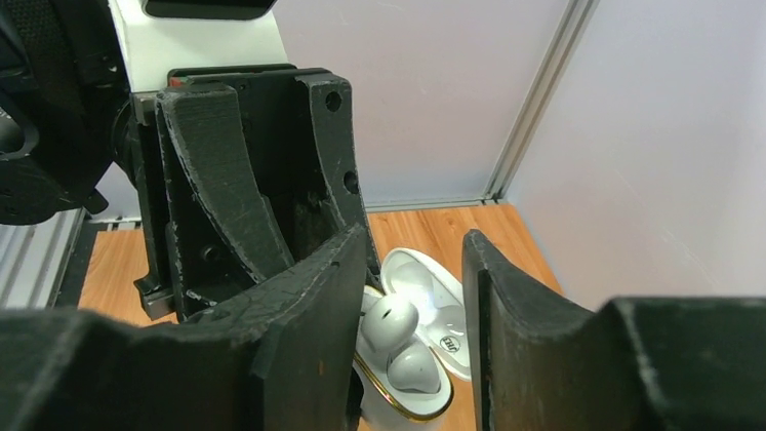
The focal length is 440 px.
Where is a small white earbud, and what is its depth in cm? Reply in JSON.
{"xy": [411, 374], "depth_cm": 12.7}
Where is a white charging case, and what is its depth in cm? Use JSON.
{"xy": [414, 277], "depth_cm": 14.8}
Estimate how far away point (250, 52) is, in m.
0.165
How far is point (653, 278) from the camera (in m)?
0.591
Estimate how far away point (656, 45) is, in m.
0.576
